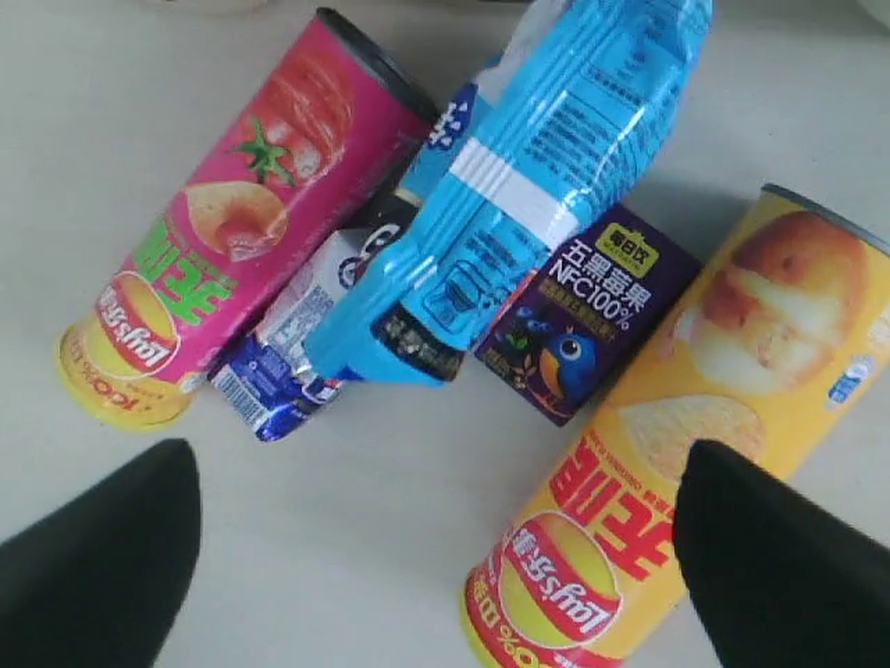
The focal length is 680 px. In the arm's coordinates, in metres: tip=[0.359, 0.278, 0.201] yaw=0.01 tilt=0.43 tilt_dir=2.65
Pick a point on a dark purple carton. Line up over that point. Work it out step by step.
Dark purple carton: at (604, 291)
Where the gripper would land: (591, 323)
Error right in the image ≈ 0.004 m
Error up in the image ≈ 0.013 m
Image right, in the arm's axes = (cos(yaw), sin(yaw)) = (cos(0.01), sin(0.01)) = (1.000, 0.010)
Image up, in the arm's axes = (-sin(yaw), cos(yaw)) = (-0.010, 1.000)
Move = error right × image right + error up × image up = 0.004 × (1.000, 0.010) + 0.013 × (-0.010, 1.000) = (0.004, 0.013) m
Target = tip + move = (0.359, 0.278) + (0.004, 0.013) = (0.363, 0.291) m
Distance to move = √(0.004² + 0.013²) = 0.014 m
Lined up before moving (within 0.02 m)? 0.014 < 0.02, so yes
